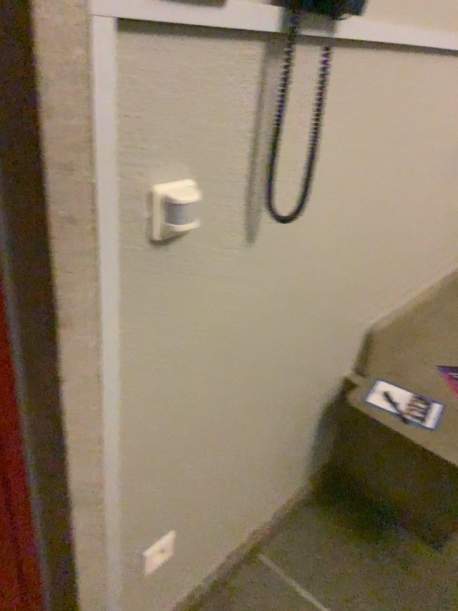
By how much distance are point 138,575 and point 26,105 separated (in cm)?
100

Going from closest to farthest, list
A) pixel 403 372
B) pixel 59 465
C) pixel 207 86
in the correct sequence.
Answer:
pixel 207 86
pixel 59 465
pixel 403 372

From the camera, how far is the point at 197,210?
78cm

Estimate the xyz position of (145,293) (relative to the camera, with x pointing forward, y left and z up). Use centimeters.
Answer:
(80, 13, 1)

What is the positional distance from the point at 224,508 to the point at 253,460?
14 centimetres

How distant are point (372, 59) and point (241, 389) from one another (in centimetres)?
75

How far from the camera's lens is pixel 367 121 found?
3.62 feet

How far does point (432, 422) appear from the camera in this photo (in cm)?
144

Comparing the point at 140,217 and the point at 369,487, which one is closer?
the point at 140,217

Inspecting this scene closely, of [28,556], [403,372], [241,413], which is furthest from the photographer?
[403,372]

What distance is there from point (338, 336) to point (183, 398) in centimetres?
62

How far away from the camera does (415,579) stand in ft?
4.96

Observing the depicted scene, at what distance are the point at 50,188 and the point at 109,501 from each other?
1.91 feet

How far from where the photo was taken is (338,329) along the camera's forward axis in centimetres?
144

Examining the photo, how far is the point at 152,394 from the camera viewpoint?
2.98 feet

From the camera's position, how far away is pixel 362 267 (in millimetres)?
1395

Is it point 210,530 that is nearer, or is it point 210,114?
point 210,114

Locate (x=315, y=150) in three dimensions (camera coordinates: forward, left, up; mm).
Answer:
(995, -170, 291)

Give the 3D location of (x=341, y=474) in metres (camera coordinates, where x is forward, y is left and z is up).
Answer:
(1.79, -0.40, -0.62)

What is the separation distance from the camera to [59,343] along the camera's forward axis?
685mm

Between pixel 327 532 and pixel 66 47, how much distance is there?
157 cm

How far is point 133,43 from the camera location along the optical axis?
0.61 metres

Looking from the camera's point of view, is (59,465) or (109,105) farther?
(59,465)
